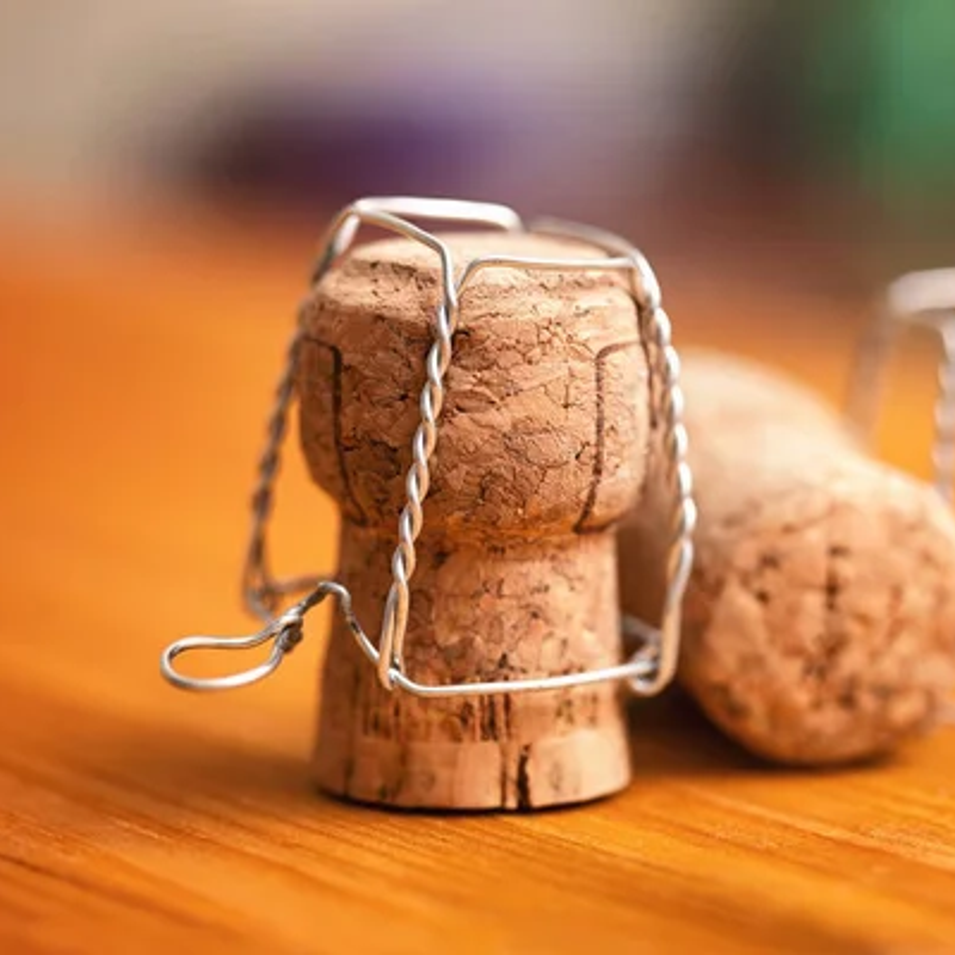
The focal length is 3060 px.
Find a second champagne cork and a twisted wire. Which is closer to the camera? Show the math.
Second champagne cork: pixel (808, 576), depth ≈ 28.2 cm
Twisted wire: pixel (419, 476), depth ≈ 25.6 cm
Comparison: 25.6 < 28.2
Closer to the camera: twisted wire
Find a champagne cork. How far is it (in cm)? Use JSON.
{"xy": [478, 519], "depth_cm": 26.2}
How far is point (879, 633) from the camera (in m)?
0.28
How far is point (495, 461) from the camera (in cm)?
26.0
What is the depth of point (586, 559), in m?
0.27
